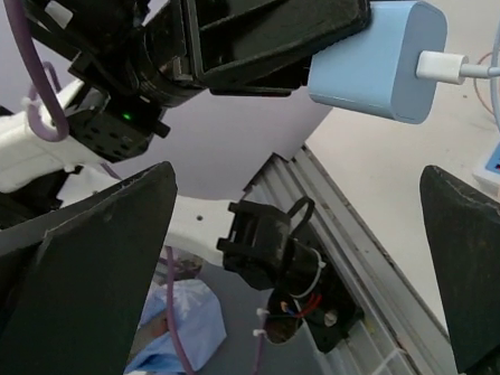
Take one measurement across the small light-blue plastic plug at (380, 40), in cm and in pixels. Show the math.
Actual size ≈ 3.9 cm
Endpoints: (366, 112), (389, 1)
Size in pixels = √((389 - 366)² + (112 - 1)²) = 113 px
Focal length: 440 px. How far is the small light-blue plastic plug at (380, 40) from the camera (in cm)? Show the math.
Depth = focal length · actual size / size in pixels = 440 · 3.9 / 113 = 15.2 cm
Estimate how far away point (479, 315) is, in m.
0.100
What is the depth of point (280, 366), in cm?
54.4
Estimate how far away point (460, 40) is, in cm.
63.9
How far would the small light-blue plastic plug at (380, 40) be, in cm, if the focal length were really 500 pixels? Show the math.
Depth = focal length · actual size / size in pixels = 500 · 3.9 / 113 = 17.3 cm
